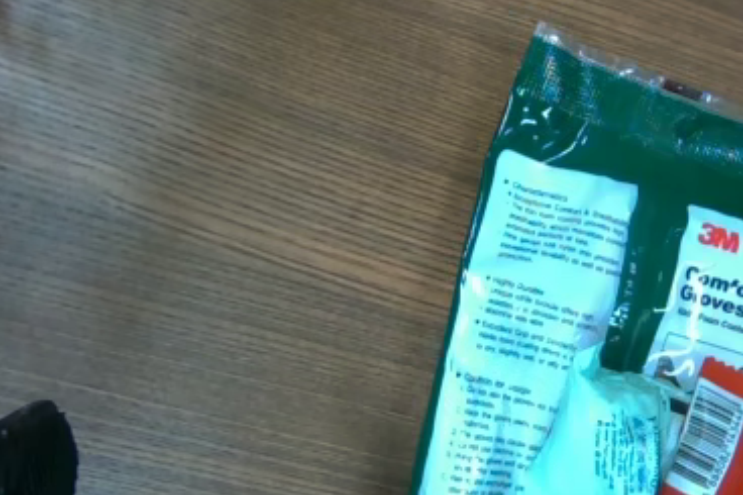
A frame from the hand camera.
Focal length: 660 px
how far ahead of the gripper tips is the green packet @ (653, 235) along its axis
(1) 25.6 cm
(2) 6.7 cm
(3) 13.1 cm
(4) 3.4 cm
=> (3)
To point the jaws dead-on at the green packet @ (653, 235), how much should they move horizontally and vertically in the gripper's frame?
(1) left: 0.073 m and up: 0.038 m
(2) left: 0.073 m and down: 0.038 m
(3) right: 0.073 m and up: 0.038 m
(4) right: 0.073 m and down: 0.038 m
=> (4)
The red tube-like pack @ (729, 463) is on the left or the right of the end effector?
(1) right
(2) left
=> (1)
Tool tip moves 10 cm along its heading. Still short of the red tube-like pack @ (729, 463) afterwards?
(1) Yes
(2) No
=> (2)
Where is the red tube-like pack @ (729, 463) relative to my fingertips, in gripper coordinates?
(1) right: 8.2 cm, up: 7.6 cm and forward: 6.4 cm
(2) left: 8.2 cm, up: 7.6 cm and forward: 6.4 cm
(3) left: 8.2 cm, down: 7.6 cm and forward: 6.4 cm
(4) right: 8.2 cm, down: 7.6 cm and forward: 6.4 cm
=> (4)
